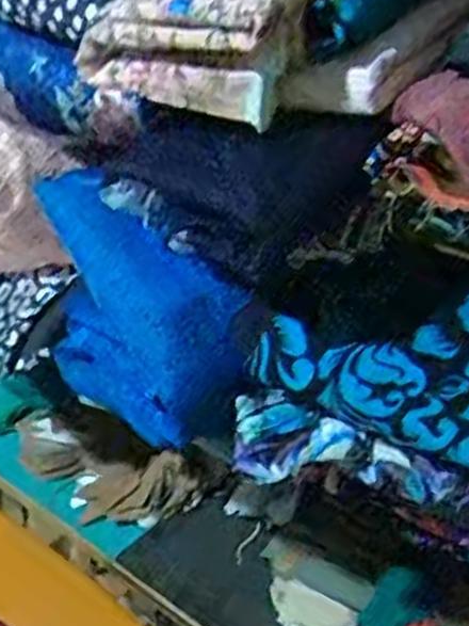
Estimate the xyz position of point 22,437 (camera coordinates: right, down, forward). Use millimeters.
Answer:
(-297, 176, 1145)

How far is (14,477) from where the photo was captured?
1.109 meters

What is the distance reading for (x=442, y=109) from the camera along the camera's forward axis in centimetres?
50.3

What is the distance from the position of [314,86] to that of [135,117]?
184mm

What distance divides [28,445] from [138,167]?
546 mm

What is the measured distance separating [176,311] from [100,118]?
0.176 meters

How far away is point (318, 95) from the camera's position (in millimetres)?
570

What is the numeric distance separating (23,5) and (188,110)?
0.694 ft

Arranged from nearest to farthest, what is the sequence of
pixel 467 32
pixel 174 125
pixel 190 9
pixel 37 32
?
pixel 467 32 < pixel 190 9 < pixel 174 125 < pixel 37 32

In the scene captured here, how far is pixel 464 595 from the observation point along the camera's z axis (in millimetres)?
810

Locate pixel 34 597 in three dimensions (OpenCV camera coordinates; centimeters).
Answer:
(-22.7, 32.2, 90.1)

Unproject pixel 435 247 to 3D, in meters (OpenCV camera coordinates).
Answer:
(0.141, -0.044, 0.594)

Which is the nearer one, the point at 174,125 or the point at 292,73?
the point at 292,73

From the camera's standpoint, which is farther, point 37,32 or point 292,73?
point 37,32

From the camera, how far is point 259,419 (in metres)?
0.661

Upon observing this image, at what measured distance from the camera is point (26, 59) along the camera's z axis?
76.6 cm

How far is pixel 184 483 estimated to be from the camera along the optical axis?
102.2 cm

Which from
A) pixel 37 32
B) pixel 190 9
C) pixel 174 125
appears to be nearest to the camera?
pixel 190 9

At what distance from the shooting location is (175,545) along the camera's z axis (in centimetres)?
94.0

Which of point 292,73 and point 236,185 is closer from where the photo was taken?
point 292,73

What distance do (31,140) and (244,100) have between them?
13.65 inches

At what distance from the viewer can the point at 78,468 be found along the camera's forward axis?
1.098 metres

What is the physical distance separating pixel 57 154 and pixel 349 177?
38.9cm
